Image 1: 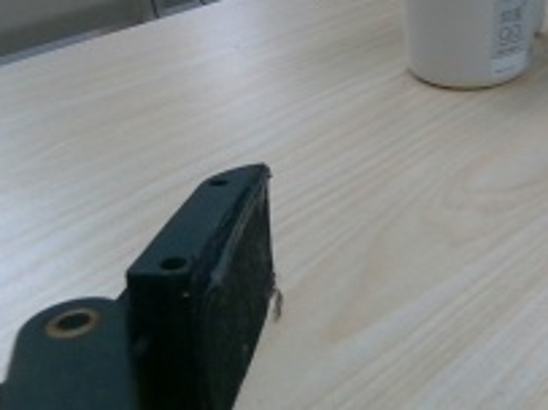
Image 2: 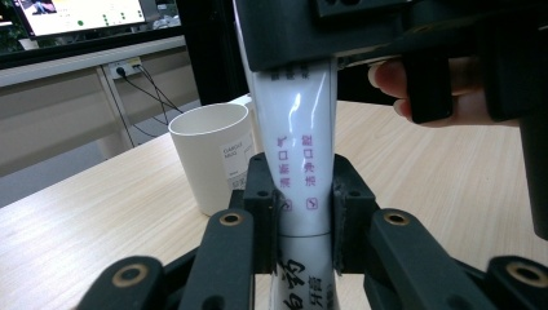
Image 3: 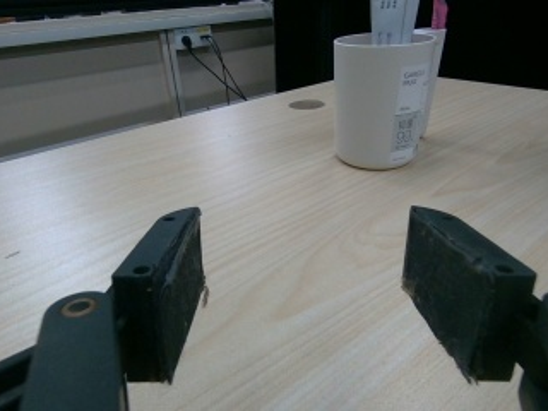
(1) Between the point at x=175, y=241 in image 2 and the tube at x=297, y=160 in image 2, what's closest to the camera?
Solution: the tube at x=297, y=160 in image 2
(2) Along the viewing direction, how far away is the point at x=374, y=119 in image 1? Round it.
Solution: 28 centimetres
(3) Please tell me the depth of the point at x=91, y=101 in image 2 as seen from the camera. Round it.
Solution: 137 centimetres
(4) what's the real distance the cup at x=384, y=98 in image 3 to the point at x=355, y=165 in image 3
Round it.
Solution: 6 centimetres
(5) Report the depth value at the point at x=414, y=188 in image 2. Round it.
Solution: 29 centimetres
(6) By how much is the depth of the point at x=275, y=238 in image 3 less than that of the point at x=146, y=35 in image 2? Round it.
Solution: 88 centimetres
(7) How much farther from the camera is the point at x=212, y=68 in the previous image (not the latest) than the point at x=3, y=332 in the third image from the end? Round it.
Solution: 116 centimetres
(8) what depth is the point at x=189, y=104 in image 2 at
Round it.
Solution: 176 centimetres
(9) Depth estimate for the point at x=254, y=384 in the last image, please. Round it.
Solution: 14 centimetres
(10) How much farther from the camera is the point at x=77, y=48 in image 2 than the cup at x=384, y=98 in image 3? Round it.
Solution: 64 centimetres
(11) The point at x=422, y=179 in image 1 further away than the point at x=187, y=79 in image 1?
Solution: no
